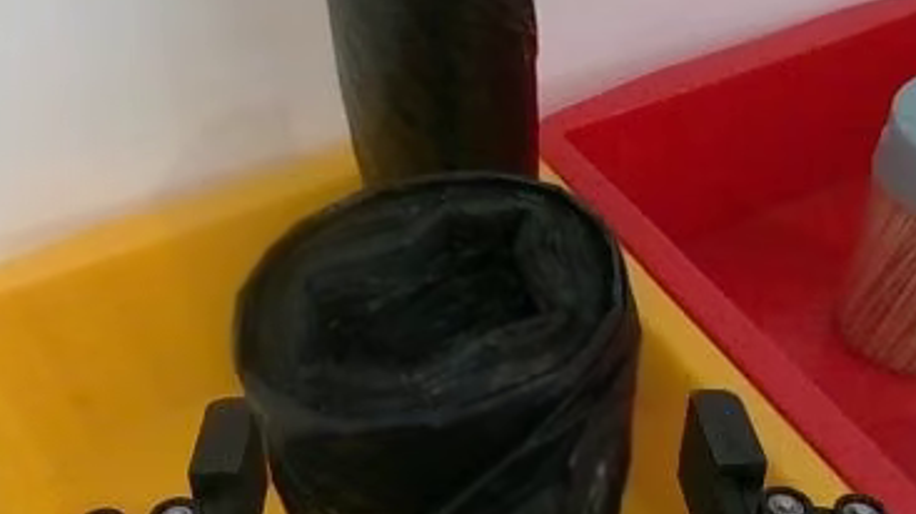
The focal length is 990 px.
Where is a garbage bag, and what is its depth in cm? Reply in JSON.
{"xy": [440, 407], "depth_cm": 10.9}
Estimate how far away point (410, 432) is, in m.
0.109
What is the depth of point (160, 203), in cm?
28.6
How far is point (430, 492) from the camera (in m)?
0.114
